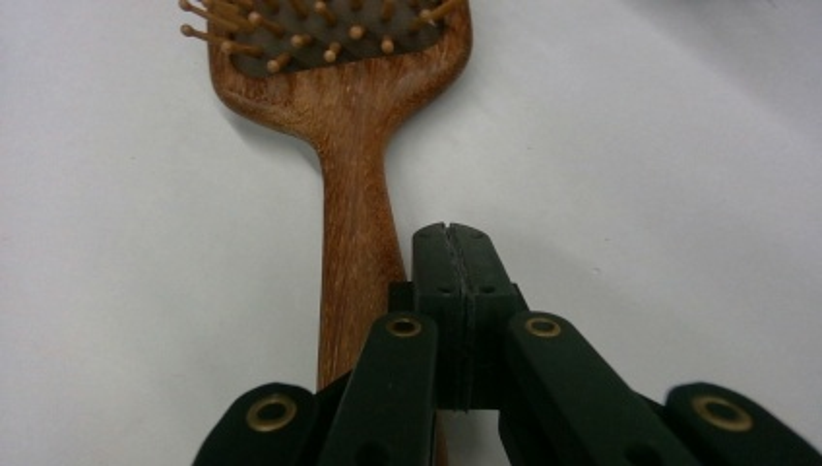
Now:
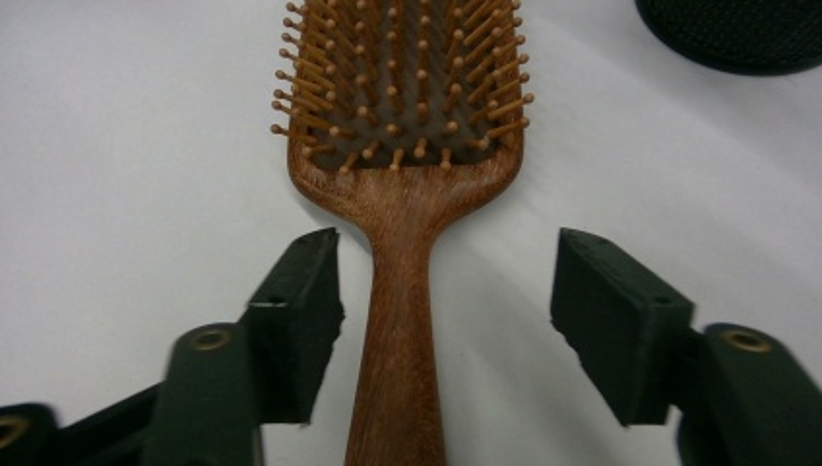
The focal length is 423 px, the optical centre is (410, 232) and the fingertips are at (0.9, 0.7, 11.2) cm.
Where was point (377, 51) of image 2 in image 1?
out of view
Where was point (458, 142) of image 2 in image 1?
[399, 27]
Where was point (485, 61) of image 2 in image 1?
out of view
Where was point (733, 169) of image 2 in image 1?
[697, 94]
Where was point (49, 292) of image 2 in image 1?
out of view
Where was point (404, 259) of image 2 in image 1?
[356, 161]
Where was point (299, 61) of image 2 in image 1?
out of view
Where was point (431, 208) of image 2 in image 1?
[379, 103]
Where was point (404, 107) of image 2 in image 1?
out of view
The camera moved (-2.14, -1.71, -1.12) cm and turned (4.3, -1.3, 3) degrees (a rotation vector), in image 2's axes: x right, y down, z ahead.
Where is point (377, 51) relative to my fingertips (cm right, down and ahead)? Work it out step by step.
Same point in image 1: out of view, so can't triangulate
Depth by eye ≈ 14.2 cm
Right of the camera = (x - centre x) × depth / focal length = (377 - 410) × 14.2 / 423 = -1.1 cm
Down from the camera = (y - centre y) × depth / focal length = (51 - 232) × 14.2 / 423 = -6.1 cm
Offset = (right, down, depth) - fingertips = (-1.1, -6.1, 14.2) - (0.9, 0.7, 11.2) = (-2.0, -6.8, 3.0) cm
Between the fingers? no
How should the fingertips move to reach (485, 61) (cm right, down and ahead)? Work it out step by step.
Same point in image 1: out of view, so can't triangulate
Depth by eye ≈ 13.0 cm
Right of the camera = (x - centre x) × depth / focal length = (485 - 410) × 13.0 / 423 = 2.3 cm
Down from the camera = (y - centre y) × depth / focal length = (61 - 232) × 13.0 / 423 = -5.3 cm
Offset = (right, down, depth) - fingertips = (2.3, -5.3, 13.0) - (0.9, 0.7, 11.2) = (1.4, -6.0, 1.8) cm
Between the fingers? no
